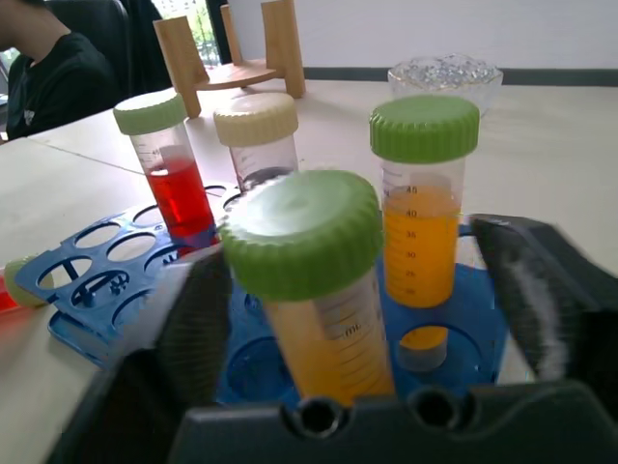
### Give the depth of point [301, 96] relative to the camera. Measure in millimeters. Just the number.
589

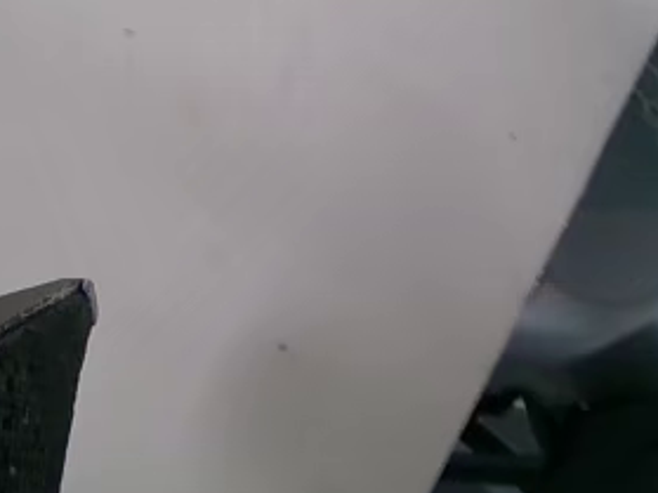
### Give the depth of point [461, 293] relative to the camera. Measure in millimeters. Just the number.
152

